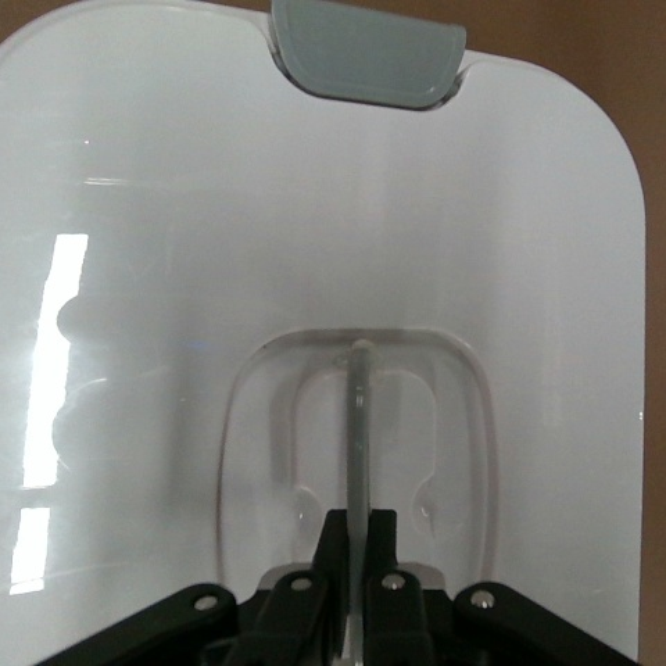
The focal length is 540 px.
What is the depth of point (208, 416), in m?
0.19
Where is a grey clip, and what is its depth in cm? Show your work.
Position in the image: (340, 52)
Endpoints: (277, 41), (457, 71)
Size in the image = √((457 − 277)² + (71 − 41)²) = 182 px
Real size ≈ 6.5 cm
Depth = focal length × real size ÷ size in the image = 540 × 6.5 ÷ 182 = 19.3 cm
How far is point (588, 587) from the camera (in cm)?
22.4
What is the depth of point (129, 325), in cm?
18.1
